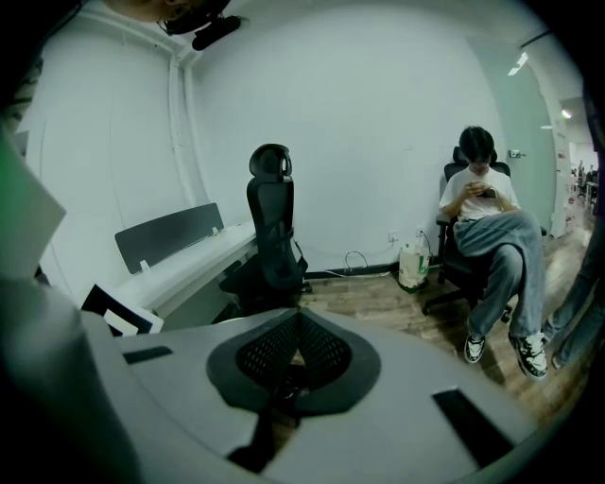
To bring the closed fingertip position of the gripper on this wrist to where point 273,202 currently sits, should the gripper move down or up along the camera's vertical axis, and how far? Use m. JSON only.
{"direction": "up", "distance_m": 0.253}

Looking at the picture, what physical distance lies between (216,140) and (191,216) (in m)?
0.80

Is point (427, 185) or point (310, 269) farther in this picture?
point (310, 269)

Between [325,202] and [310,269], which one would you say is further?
[310,269]

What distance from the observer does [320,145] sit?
0.98 m

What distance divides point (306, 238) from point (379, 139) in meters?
1.02

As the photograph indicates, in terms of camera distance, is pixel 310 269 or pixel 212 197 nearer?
pixel 212 197

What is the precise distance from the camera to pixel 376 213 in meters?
1.08

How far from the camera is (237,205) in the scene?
1302 millimetres

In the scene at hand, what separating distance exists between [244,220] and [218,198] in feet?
1.14

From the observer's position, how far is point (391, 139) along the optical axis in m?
0.83

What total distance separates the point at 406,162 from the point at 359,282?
1.10m

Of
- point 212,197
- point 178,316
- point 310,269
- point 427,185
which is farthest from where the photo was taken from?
point 310,269

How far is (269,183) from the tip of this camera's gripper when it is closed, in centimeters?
62.9

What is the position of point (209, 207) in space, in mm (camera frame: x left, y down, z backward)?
(735, -270, -1044)

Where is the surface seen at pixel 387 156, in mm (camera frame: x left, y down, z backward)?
(-672, -641, -893)

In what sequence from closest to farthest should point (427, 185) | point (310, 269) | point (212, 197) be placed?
point (427, 185) → point (212, 197) → point (310, 269)

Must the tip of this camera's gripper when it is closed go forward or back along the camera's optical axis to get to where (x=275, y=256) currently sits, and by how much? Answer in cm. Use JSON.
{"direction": "forward", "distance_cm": 69.9}

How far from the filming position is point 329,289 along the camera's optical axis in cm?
126.1

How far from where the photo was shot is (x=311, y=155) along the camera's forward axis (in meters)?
1.02

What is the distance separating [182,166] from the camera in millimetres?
867

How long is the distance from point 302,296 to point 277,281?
61.8cm

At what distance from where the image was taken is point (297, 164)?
3.522 feet

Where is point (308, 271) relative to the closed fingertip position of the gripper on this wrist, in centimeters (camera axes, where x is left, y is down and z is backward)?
(-10.7, 27.3, -134.3)

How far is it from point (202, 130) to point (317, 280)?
192.1 cm

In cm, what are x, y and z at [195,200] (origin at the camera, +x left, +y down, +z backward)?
(82.7, -31.6, -97.1)

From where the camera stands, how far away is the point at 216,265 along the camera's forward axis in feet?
1.54
